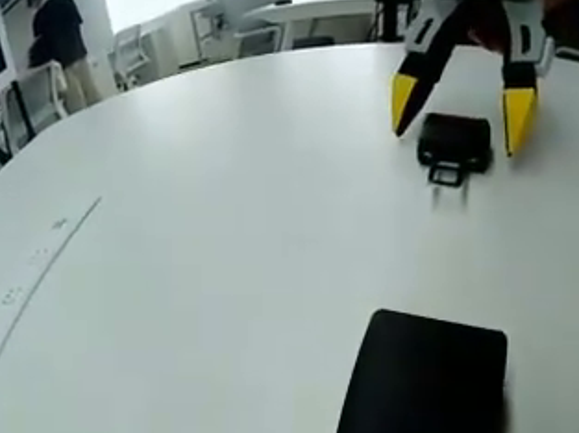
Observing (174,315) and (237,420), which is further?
(174,315)

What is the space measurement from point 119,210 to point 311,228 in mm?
181

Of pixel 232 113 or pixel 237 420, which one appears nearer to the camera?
pixel 237 420

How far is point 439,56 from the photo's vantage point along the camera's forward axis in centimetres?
26.8

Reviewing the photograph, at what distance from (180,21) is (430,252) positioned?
4.61 meters

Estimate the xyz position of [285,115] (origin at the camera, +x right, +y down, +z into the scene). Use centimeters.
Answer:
(-0.8, -10.0, 38.1)

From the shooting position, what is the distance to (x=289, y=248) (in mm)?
217

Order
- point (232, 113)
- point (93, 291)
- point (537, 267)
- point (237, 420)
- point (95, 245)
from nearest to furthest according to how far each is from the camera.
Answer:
1. point (237, 420)
2. point (537, 267)
3. point (93, 291)
4. point (95, 245)
5. point (232, 113)

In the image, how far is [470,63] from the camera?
46.2 cm

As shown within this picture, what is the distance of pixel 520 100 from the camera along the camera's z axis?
223mm

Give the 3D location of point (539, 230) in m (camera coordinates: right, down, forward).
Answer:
(0.138, 0.002, 0.188)

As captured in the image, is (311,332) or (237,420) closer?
(237,420)

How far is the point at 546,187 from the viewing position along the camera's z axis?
0.719 ft

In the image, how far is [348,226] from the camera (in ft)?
0.72

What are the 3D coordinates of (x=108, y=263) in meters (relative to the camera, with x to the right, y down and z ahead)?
(-0.129, 0.024, 0.255)

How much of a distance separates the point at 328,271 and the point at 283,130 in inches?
7.46

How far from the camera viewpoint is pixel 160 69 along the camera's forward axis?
407.9cm

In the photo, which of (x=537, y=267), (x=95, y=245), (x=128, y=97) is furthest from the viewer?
(x=128, y=97)

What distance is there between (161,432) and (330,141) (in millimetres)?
242

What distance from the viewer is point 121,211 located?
309 mm

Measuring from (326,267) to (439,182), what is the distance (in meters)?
0.10

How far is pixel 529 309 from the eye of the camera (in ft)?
0.49

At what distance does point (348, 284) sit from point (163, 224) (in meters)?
0.15
